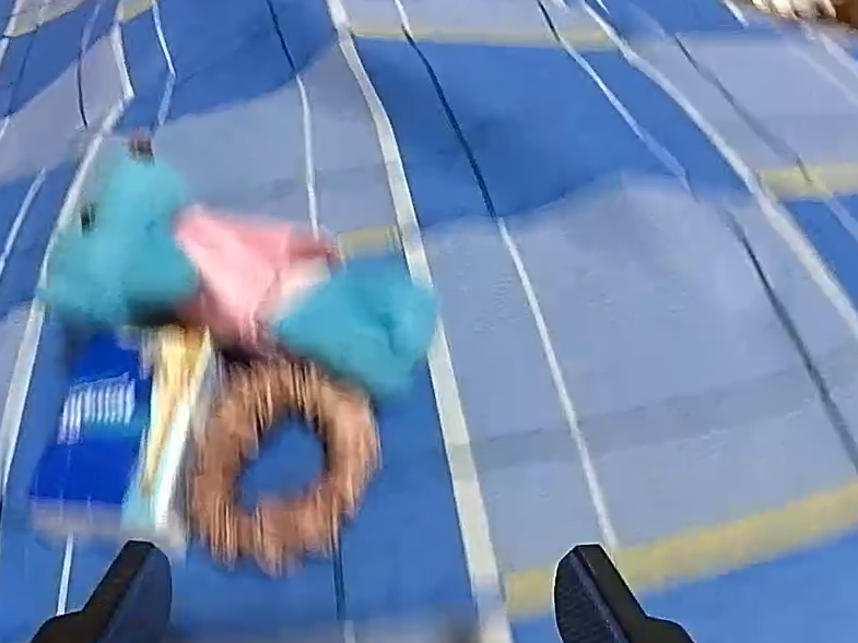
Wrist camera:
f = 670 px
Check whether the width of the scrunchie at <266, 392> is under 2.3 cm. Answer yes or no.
No.

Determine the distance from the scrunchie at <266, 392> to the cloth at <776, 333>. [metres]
The distance is about 0.188 m.

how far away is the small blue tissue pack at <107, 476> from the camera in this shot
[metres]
It's 0.200 m away.

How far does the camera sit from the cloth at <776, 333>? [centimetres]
21.8 cm from the camera.

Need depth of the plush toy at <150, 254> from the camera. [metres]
Its depth is about 0.222 m.

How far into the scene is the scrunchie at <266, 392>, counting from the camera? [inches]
It's roughly 8.6 in from the lens.

